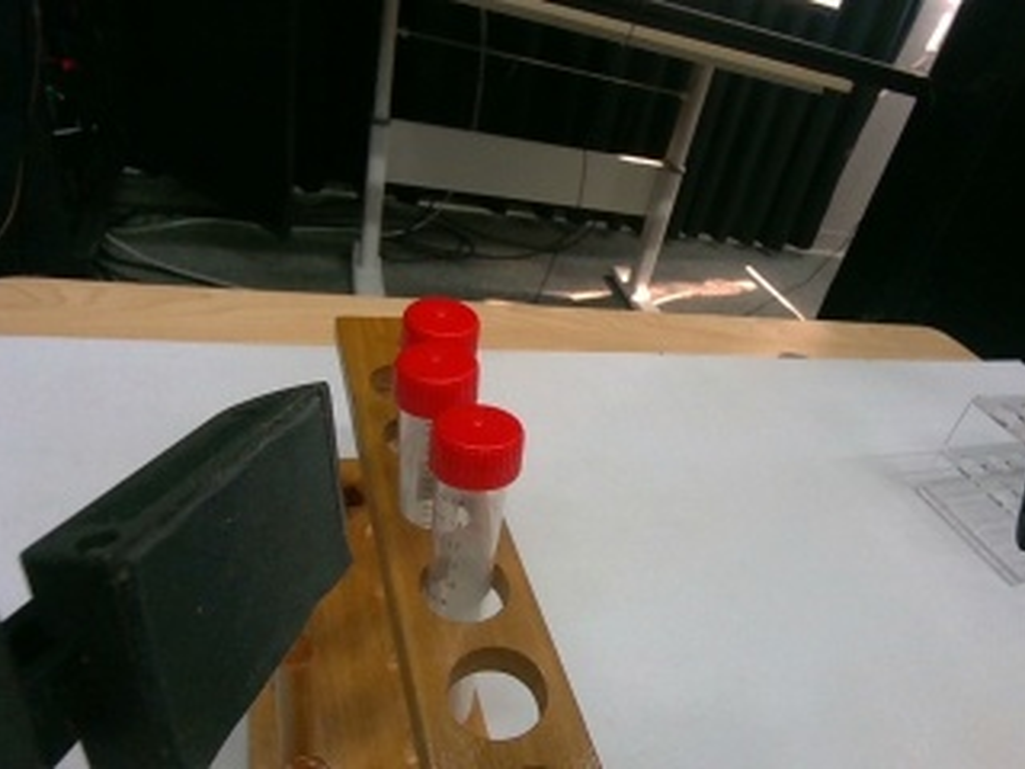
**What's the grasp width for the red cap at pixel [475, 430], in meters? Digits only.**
0.02

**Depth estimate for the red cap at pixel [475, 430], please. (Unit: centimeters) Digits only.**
15

